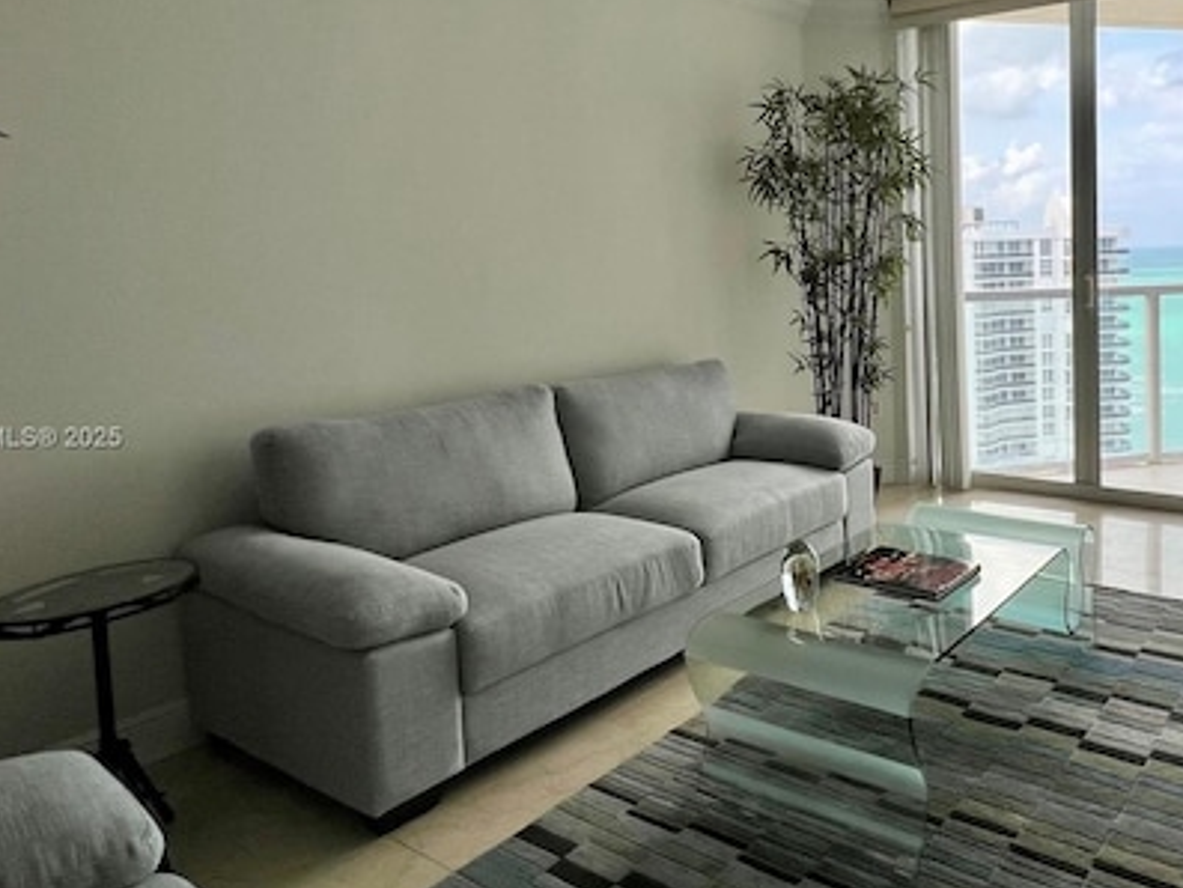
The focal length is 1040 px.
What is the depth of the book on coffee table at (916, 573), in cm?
286.1
